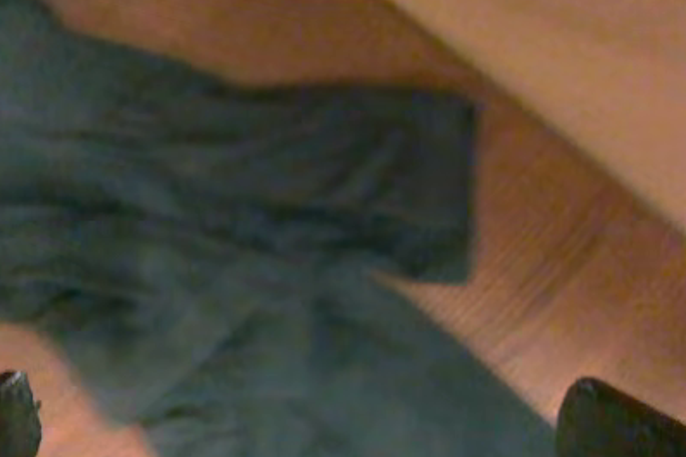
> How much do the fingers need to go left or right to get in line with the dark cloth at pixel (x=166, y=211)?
left by 3.0 in
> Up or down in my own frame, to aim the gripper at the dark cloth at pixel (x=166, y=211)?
down
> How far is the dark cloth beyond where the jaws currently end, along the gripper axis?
8.4 in
